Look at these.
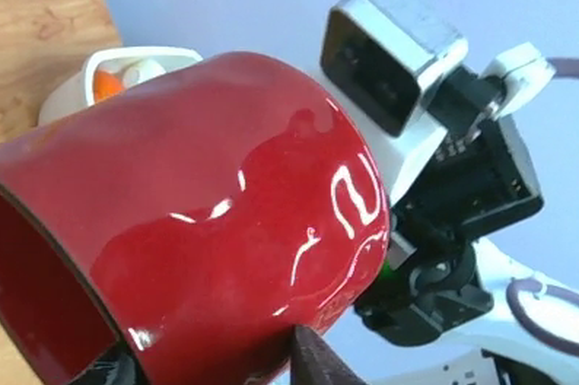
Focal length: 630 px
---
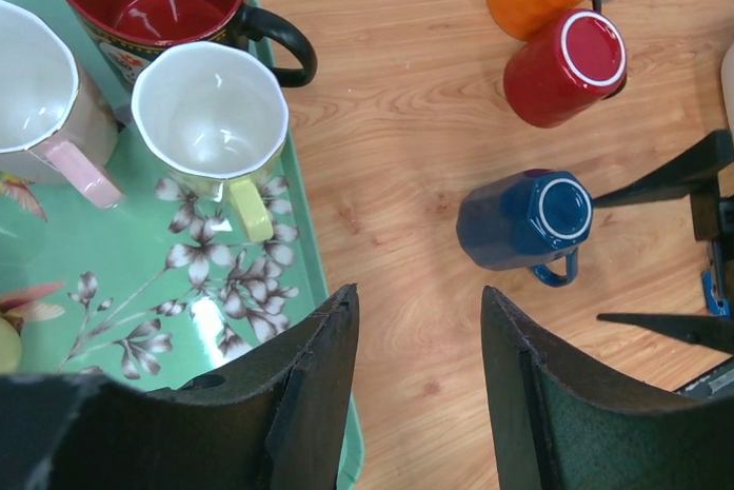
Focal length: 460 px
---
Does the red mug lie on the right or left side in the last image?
right
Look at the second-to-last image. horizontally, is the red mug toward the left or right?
left
